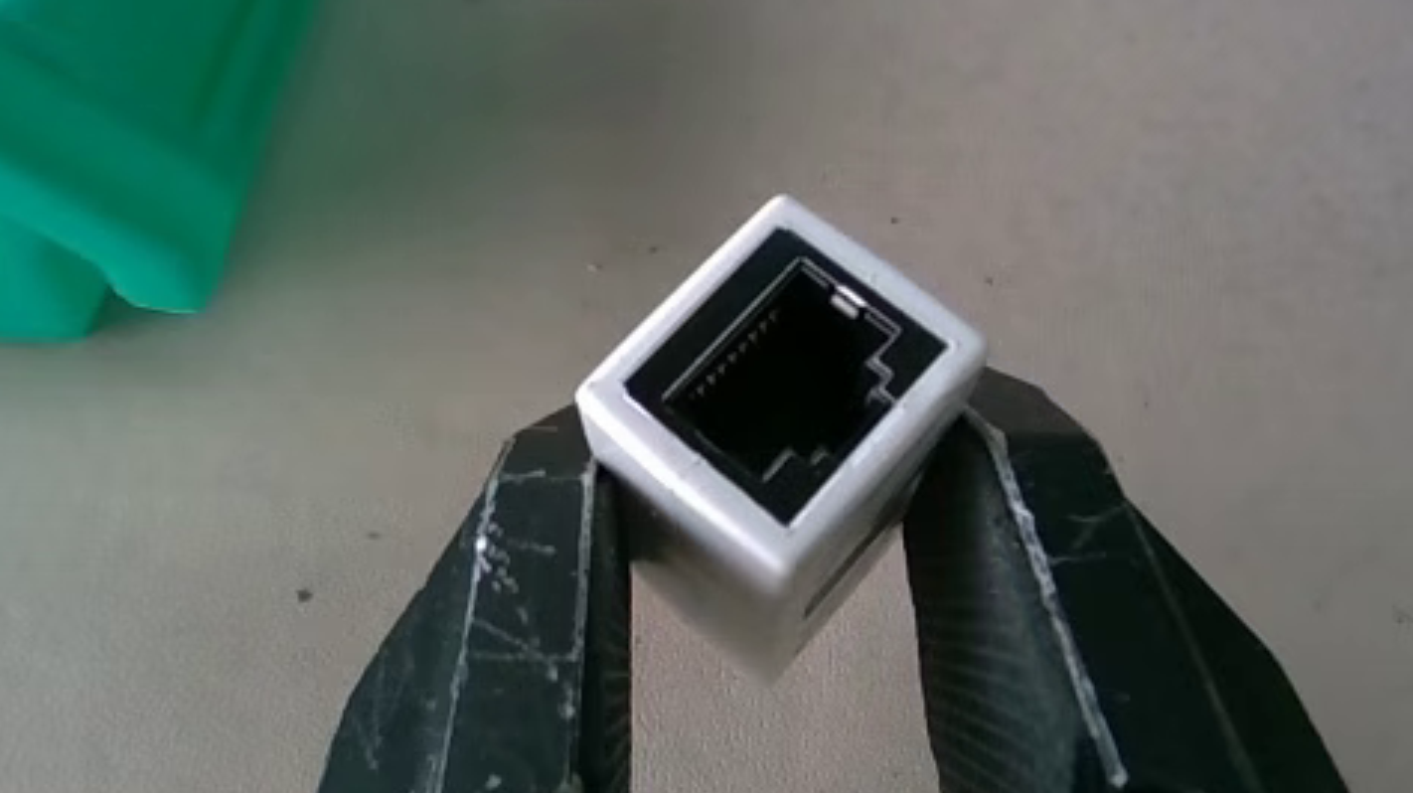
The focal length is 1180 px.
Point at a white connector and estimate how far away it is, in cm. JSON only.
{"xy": [776, 406], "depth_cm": 8.3}
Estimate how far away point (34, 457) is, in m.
0.13
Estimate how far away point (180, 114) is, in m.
0.11
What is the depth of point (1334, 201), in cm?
14.1
